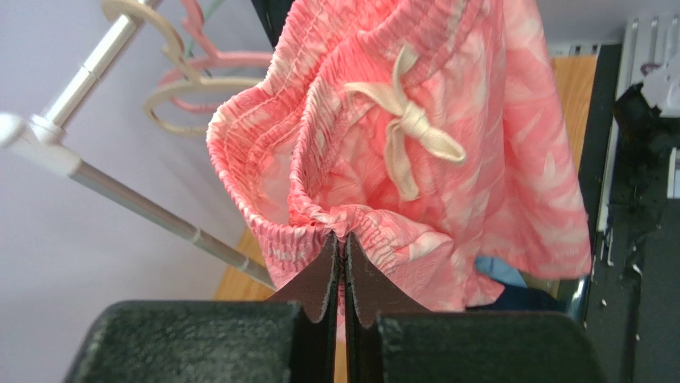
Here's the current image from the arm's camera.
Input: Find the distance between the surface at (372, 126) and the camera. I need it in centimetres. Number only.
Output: 19.2
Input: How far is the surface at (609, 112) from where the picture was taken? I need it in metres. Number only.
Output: 0.640
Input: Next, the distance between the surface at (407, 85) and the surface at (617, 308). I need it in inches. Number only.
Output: 21.4
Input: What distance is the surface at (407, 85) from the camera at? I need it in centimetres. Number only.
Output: 18.3
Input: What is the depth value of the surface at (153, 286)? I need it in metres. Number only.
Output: 0.723
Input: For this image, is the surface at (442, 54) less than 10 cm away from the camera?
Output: No.
